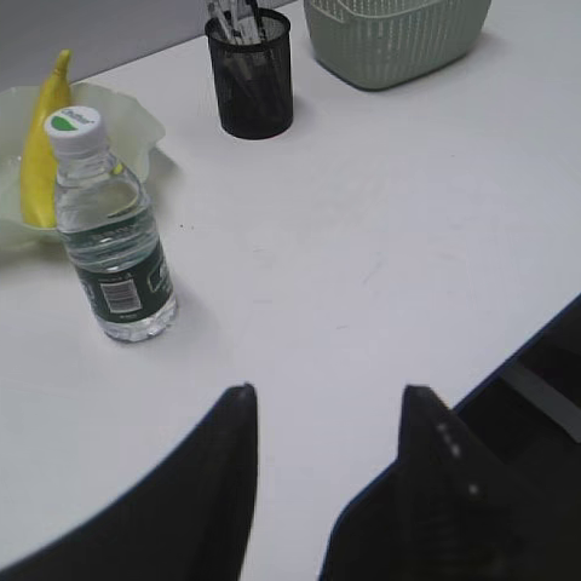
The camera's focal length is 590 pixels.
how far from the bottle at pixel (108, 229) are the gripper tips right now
11.0 in.
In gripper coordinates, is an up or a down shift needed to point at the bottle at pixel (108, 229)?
Down.
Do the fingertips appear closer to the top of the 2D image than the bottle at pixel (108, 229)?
No.
